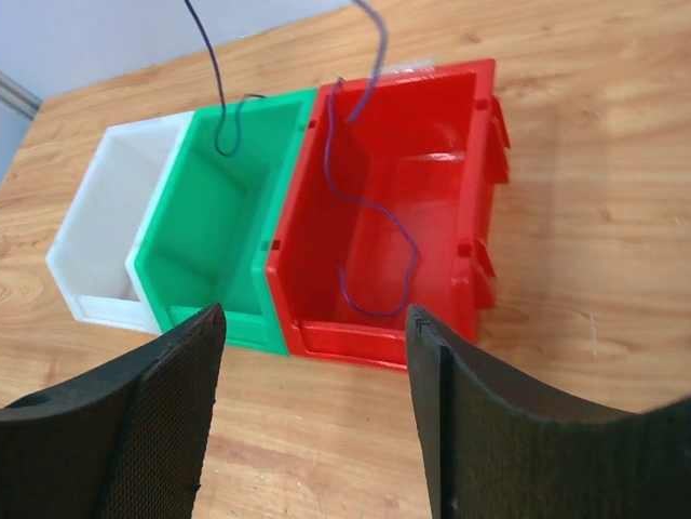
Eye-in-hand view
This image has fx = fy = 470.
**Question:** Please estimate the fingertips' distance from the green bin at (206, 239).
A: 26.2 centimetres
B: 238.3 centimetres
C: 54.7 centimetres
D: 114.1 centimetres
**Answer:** A

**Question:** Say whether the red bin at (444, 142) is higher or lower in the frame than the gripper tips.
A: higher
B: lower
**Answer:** A

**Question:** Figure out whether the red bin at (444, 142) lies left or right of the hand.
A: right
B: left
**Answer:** A

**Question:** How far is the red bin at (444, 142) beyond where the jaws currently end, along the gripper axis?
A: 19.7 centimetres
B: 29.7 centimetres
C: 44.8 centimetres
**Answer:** A

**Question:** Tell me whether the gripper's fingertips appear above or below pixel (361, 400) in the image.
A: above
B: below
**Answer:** A

